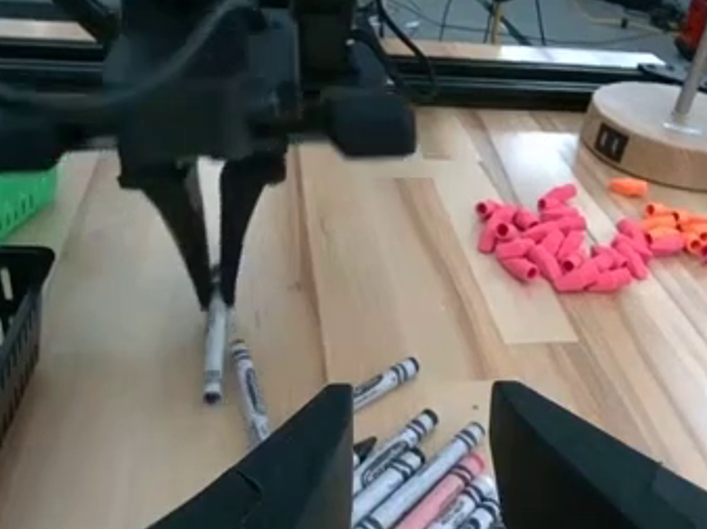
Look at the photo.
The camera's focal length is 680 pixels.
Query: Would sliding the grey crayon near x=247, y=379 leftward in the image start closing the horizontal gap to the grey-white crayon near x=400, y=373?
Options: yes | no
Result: no
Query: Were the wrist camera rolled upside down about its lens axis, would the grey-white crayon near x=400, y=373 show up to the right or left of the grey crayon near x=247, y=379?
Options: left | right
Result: left
